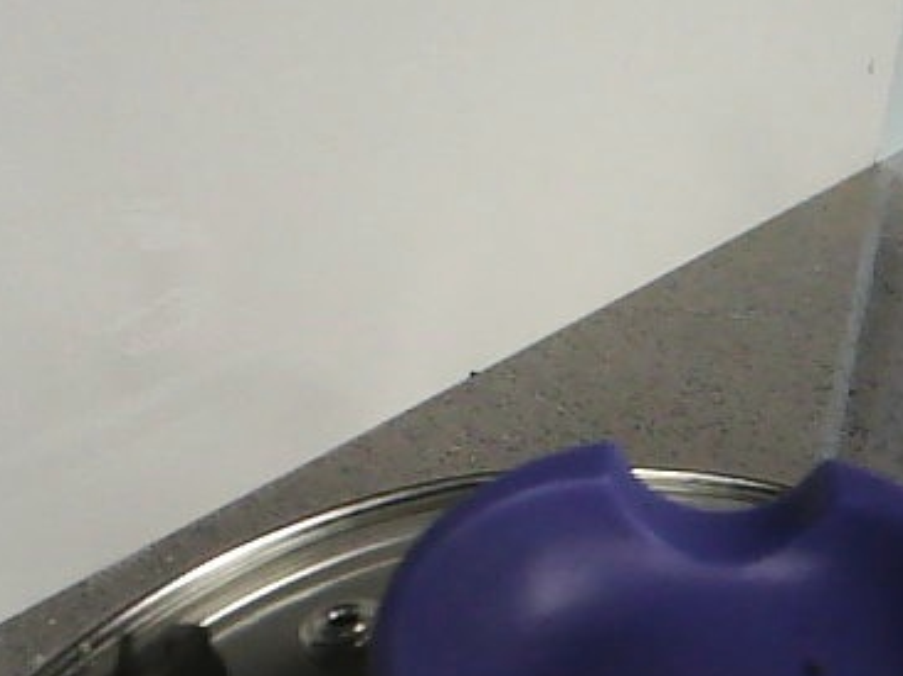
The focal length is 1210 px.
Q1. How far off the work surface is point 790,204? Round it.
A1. ~0 centimeters

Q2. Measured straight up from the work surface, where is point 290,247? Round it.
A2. ~8 centimeters

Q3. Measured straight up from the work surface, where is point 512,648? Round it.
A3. ~20 centimeters

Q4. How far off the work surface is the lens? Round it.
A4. ~27 centimeters

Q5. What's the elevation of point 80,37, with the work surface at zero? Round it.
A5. ~16 centimeters

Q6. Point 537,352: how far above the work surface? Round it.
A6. ~0 centimeters

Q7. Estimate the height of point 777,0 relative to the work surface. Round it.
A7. ~12 centimeters

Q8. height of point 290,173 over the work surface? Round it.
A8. ~11 centimeters

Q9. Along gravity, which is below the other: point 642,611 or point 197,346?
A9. point 197,346

